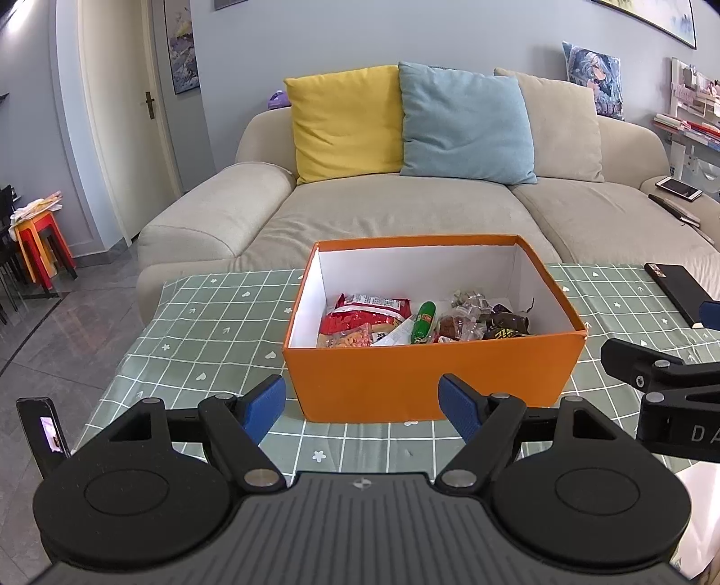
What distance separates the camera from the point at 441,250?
0.46 metres

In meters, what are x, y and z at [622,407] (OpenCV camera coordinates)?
(0.325, 0.133, 0.311)

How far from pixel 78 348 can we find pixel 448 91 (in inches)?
73.27

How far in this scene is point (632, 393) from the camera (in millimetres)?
323

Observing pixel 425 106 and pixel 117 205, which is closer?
pixel 425 106

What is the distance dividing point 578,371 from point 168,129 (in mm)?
3099

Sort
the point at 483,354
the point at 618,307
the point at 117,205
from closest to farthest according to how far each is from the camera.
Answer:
1. the point at 483,354
2. the point at 618,307
3. the point at 117,205

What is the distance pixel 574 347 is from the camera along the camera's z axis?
0.28 metres

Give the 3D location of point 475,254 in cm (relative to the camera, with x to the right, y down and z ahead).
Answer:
(16.3, -6.7, 45.9)

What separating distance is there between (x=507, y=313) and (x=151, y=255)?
822 millimetres

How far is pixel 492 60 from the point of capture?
107.3 cm

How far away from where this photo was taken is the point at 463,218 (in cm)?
75.1

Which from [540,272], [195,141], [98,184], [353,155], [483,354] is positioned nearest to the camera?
[483,354]

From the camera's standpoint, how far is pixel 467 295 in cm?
49.2

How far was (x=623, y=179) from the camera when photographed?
1032mm

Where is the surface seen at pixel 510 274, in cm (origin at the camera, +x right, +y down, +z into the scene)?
(22.4, -4.1, 47.4)

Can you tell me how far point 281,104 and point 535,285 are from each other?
49.34 inches

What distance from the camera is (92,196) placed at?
1.56 metres

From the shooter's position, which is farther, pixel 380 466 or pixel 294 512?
pixel 380 466

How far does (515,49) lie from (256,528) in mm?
1633

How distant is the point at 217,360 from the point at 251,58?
4.492ft

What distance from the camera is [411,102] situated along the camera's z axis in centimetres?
94.2
